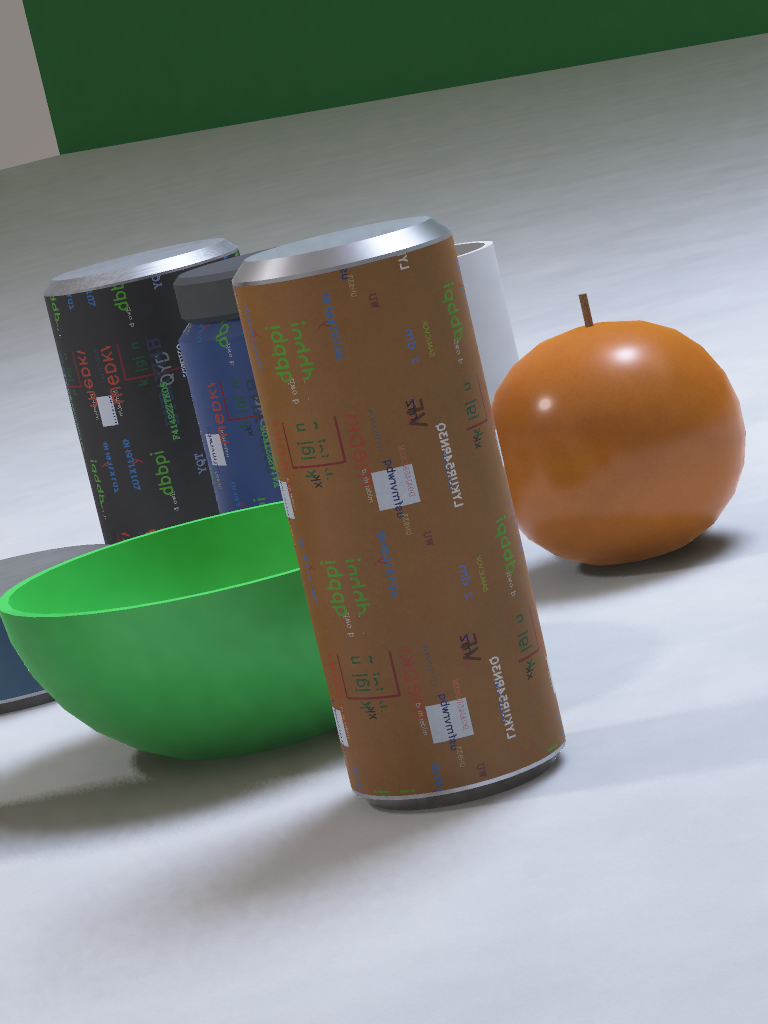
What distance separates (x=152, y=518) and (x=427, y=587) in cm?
44.0

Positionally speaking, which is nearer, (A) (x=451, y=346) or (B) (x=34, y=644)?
(A) (x=451, y=346)

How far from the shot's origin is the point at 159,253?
1194 millimetres

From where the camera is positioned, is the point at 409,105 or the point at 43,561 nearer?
the point at 43,561

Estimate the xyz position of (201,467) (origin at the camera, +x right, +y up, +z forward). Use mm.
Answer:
(-66, 16, 1167)

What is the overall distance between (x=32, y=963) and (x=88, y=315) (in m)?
0.489

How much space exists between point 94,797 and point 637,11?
377.0 centimetres

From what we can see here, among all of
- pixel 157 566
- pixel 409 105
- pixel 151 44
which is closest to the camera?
pixel 157 566

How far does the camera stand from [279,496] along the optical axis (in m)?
1.009

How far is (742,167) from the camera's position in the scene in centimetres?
230.9

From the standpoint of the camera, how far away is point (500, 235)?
2214 millimetres

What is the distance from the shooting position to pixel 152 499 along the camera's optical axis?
46.08 inches

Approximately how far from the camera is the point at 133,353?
116.0 centimetres

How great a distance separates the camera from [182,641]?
2.675ft

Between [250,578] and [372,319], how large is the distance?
0.692 feet

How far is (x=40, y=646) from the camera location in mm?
839

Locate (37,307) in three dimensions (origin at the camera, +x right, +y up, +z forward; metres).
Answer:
(-0.272, 0.160, 2.522)
